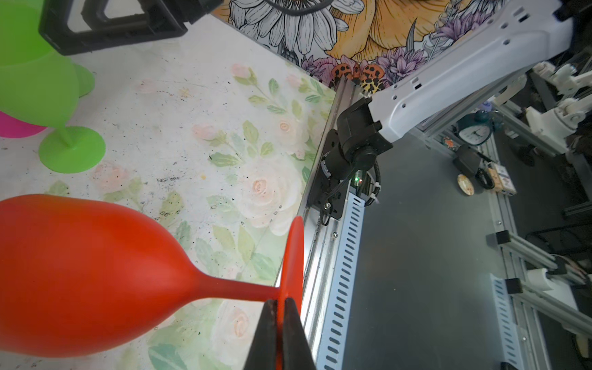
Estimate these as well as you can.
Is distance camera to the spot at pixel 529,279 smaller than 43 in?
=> yes
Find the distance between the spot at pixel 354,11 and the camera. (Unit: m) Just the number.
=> 0.55
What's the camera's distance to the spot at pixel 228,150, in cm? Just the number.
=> 41
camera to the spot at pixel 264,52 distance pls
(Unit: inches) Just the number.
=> 22
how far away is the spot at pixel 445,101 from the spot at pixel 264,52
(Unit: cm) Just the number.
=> 43
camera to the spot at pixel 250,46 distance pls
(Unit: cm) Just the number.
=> 56
